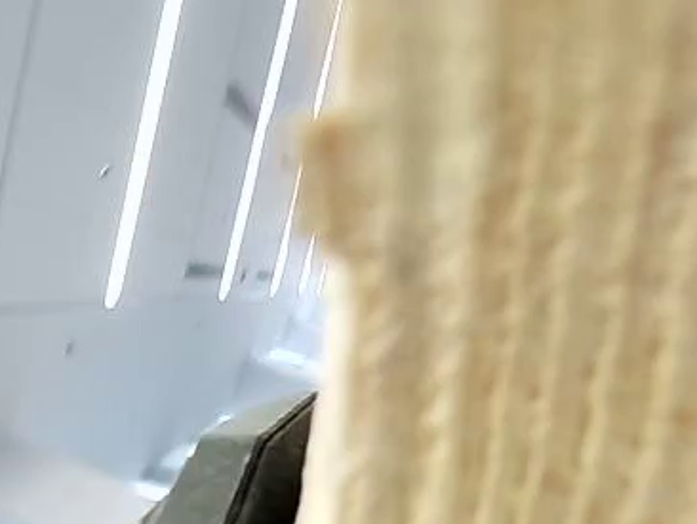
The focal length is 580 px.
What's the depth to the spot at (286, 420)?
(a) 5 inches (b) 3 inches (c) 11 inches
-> b
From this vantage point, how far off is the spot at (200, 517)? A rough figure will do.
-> 2 inches.
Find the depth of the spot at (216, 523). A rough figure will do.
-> 2 inches.
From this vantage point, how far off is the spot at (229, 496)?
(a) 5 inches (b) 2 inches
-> b
